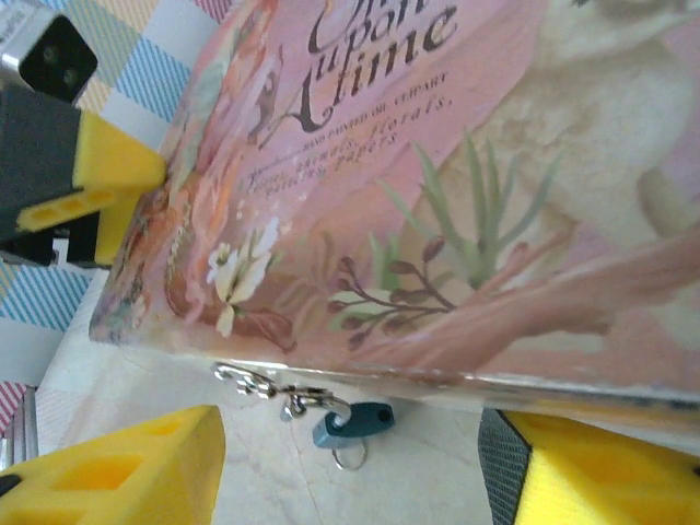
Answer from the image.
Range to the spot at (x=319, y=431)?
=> 170 millimeters.
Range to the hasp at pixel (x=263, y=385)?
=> 119 millimeters.
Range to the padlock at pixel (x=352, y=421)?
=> 159 millimeters.
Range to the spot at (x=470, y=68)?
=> 81 millimeters.
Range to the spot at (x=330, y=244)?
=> 92 millimeters.
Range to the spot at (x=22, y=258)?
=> 215 millimeters.
